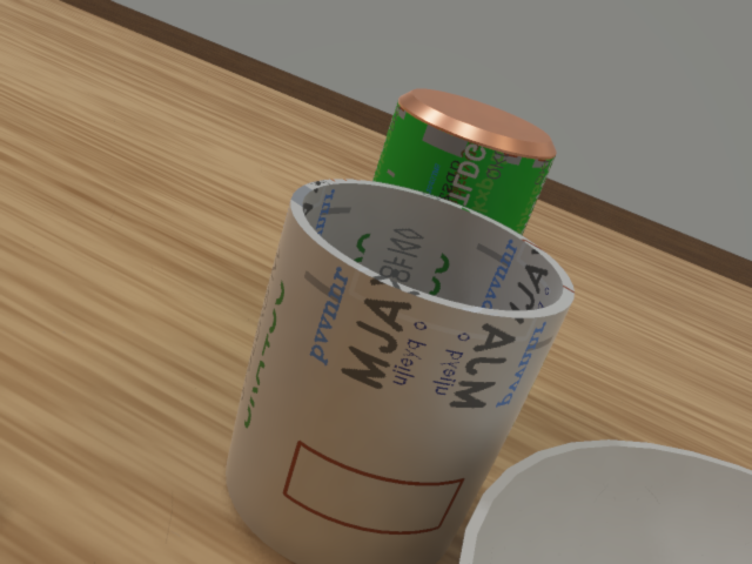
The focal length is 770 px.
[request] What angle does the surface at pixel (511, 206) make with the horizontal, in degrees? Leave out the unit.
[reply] 90
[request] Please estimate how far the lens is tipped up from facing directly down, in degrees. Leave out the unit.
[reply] 66
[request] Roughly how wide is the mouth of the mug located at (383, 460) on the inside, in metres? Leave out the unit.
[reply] 0.081
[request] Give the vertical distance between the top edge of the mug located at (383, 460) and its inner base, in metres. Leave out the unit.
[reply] 0.093
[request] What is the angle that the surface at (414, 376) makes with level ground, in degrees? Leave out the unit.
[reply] 89
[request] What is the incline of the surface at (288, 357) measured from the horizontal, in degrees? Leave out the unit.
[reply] 89
